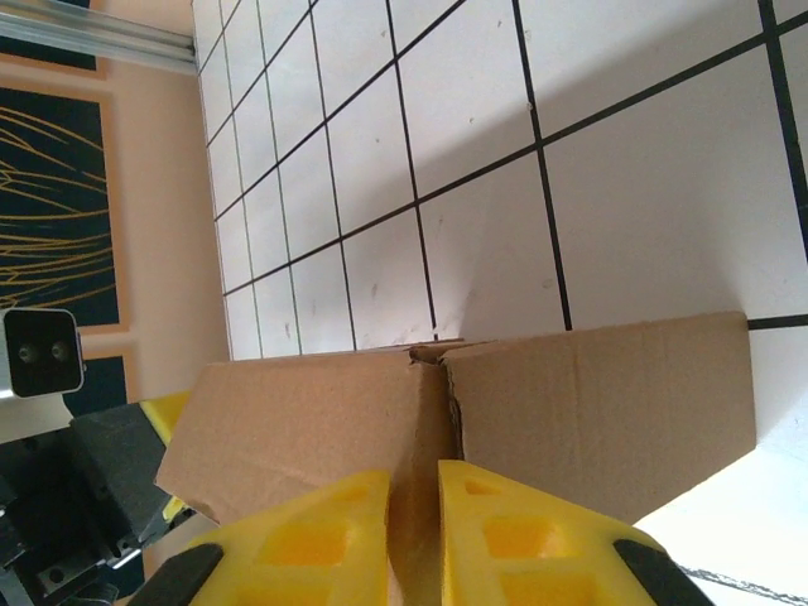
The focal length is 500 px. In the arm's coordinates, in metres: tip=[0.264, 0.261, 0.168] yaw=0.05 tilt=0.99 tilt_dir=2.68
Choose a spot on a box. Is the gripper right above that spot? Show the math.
Box: at (612, 419)
Spot straight below the gripper: (543, 449)
Error right in the image ≈ 0.000 m
Error up in the image ≈ 0.003 m
Image right, in the arm's axes = (cos(yaw), sin(yaw)) = (cos(0.05), sin(0.05)) = (0.999, 0.050)
Image up, in the arm's axes = (-sin(yaw), cos(yaw)) = (-0.050, 0.999)
Move = error right * image right + error up * image up = 0.000 * (0.999, 0.050) + 0.003 * (-0.050, 0.999) = (0.000, 0.003) m
Target = tip + move = (0.264, 0.261) + (0.000, 0.003) = (0.264, 0.264) m
Length of the move = sqrt(0.000^2 + 0.003^2) = 0.003 m
Lined up (within 0.02 m)? 0.003 < 0.02, so yes
